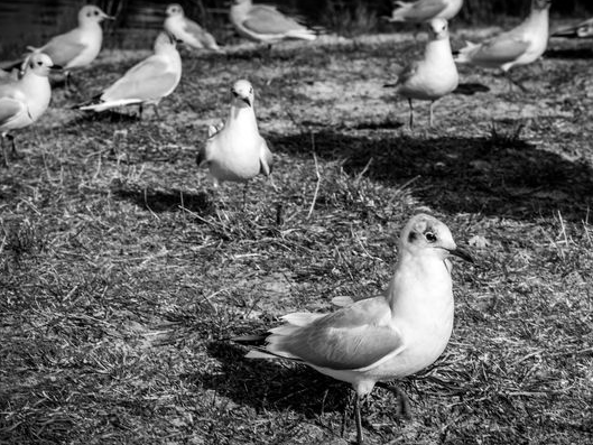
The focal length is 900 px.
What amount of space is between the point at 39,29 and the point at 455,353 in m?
9.97

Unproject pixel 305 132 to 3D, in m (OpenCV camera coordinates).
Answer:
(0.07, -0.70, 7.02)

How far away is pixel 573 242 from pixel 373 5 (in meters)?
10.2

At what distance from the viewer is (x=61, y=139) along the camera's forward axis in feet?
22.6

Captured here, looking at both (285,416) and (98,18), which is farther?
(98,18)

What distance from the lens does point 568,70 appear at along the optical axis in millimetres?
9194

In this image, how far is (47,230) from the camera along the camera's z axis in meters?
5.24

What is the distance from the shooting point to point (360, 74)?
8.77 m

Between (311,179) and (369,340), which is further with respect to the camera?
(311,179)

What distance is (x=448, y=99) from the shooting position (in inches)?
321

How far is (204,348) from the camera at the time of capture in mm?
4118

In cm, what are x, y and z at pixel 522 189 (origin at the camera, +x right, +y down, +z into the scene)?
(151, -22, 590)

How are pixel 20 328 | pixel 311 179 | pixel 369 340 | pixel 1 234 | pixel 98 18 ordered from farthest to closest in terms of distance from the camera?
1. pixel 98 18
2. pixel 311 179
3. pixel 1 234
4. pixel 20 328
5. pixel 369 340

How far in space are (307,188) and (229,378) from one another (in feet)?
7.12

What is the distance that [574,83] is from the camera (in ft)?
27.7

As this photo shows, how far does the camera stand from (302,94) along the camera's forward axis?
317 inches

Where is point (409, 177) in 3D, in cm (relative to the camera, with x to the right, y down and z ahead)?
(78, -31, 616)

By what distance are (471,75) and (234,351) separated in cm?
575

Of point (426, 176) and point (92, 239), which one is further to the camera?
point (426, 176)

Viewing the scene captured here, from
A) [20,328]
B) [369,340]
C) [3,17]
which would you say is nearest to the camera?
[369,340]

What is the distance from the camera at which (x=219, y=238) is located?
5.18m

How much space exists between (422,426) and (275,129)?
3.90 metres

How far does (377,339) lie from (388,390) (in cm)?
58
